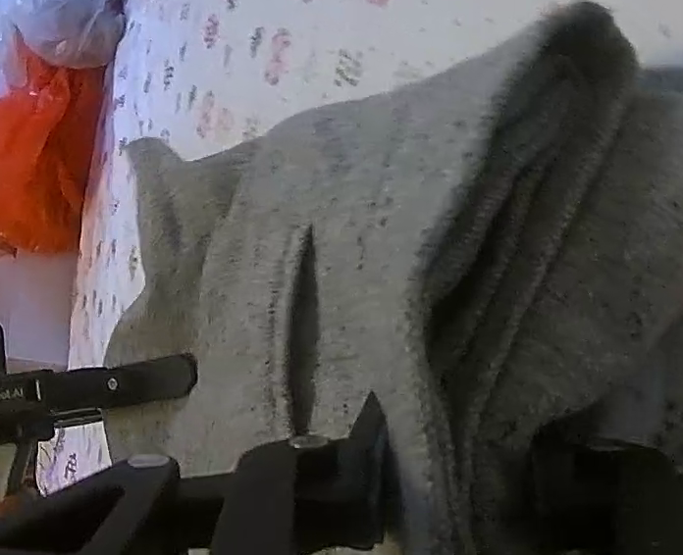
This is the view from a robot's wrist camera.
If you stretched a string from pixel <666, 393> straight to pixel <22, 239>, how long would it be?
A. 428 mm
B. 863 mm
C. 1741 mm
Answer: B
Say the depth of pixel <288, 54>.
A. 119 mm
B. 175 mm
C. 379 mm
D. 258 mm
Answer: C
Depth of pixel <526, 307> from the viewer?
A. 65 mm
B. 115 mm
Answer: B
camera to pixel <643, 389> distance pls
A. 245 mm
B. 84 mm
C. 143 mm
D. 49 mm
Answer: C
